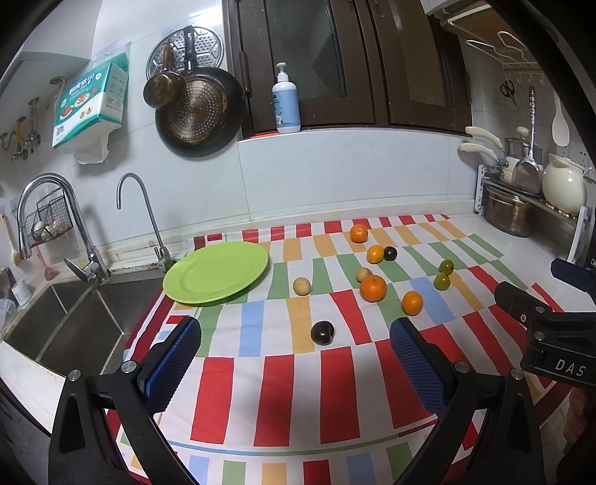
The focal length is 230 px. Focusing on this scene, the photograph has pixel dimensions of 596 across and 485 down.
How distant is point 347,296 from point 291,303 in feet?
0.29

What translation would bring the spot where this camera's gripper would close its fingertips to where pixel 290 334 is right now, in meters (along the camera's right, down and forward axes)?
(-0.006, 0.072, 0.157)

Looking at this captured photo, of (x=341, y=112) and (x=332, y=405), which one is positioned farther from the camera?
(x=341, y=112)

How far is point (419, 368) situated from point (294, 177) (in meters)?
0.52

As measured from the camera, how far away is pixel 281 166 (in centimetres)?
52.2

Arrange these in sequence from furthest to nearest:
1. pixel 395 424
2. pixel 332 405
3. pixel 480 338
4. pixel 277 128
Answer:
1. pixel 277 128
2. pixel 480 338
3. pixel 332 405
4. pixel 395 424

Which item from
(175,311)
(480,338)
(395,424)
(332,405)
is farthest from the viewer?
(175,311)

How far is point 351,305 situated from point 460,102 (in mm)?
768

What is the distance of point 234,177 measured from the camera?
1.720 feet

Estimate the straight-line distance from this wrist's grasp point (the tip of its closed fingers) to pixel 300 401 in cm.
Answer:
13.7

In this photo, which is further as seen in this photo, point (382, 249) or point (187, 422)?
point (382, 249)

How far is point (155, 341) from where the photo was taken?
282mm

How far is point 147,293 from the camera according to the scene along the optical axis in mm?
440

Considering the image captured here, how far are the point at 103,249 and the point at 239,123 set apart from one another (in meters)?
0.60

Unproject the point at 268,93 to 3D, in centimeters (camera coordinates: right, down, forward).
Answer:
(-7.0, -41.4, 48.7)

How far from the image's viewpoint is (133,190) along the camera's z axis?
50.5 cm

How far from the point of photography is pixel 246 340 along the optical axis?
0.937 feet

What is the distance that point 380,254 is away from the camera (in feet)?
1.33

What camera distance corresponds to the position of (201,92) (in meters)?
0.38

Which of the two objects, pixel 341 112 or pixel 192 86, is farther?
pixel 341 112

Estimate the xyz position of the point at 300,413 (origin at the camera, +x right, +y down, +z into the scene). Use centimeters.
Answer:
(0.5, 15.9, 18.9)

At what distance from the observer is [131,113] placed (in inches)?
15.81

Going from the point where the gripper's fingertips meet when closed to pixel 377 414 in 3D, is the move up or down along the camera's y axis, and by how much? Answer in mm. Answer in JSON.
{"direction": "down", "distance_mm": 123}

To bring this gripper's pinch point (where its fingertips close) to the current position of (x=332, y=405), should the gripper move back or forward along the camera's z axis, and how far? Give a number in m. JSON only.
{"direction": "forward", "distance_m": 0.062}

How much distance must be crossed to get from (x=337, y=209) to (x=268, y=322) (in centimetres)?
36.8

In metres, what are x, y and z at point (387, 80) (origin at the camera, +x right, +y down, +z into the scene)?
(0.261, -0.491, 0.471)

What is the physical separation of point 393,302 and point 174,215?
0.56 meters
